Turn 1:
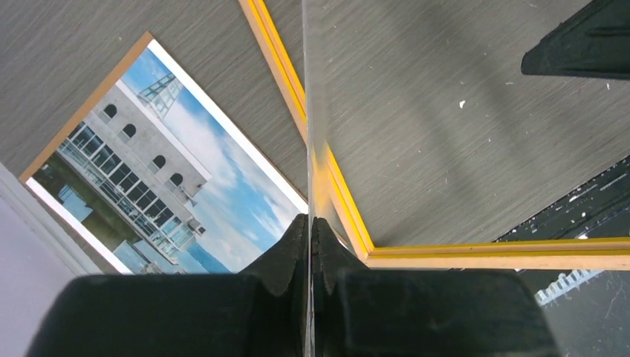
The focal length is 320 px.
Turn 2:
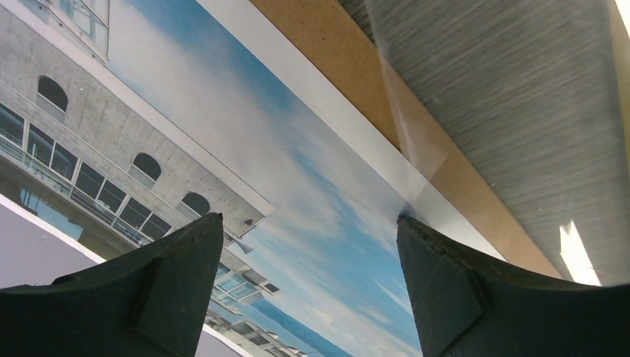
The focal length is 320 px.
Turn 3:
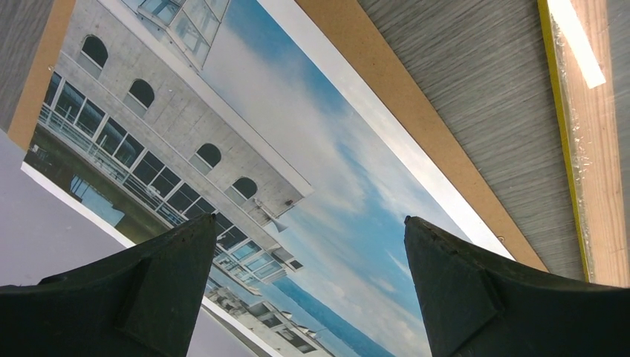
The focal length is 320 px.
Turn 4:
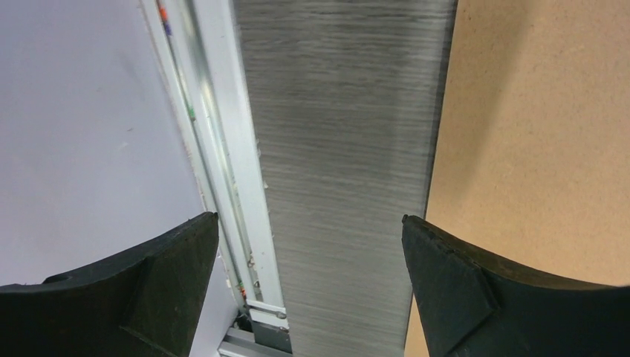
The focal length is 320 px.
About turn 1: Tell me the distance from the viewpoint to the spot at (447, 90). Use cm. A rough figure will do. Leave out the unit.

43

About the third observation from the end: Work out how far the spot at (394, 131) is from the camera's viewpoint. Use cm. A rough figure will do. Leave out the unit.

12

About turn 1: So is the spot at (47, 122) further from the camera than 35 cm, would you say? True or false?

true

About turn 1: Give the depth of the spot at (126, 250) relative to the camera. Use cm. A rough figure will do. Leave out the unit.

49

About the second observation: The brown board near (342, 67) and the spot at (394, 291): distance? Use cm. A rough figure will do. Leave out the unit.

14

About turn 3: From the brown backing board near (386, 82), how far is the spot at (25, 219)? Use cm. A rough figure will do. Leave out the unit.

39

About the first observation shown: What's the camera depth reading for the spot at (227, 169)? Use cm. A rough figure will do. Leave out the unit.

46

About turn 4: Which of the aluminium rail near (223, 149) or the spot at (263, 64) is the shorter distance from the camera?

spot at (263, 64)

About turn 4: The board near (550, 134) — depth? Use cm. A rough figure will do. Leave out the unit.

13

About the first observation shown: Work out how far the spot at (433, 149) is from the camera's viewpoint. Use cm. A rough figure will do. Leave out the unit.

44

